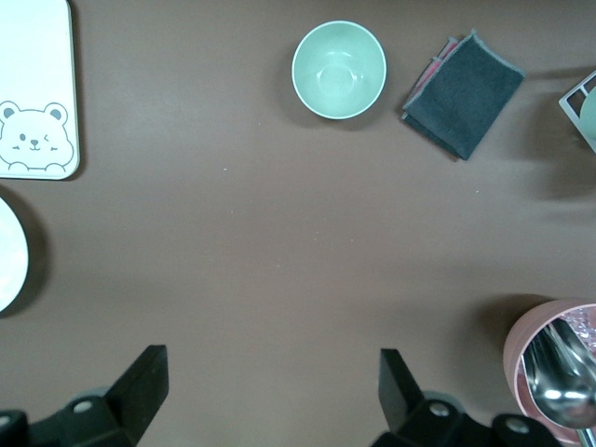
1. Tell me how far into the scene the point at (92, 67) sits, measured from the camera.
Depth: 515 mm.
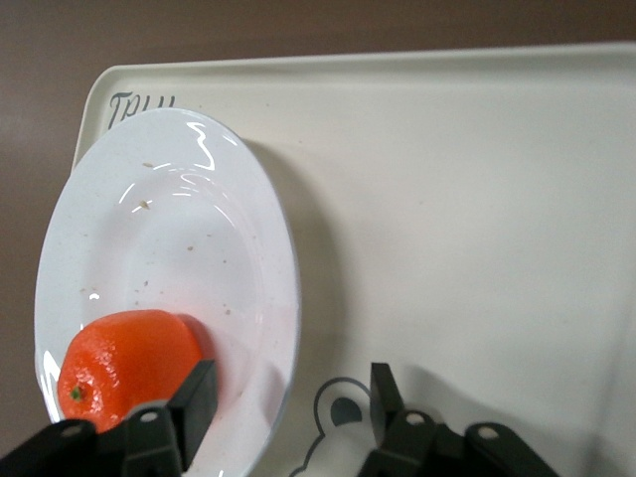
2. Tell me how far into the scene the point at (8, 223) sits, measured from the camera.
Depth: 393 mm.
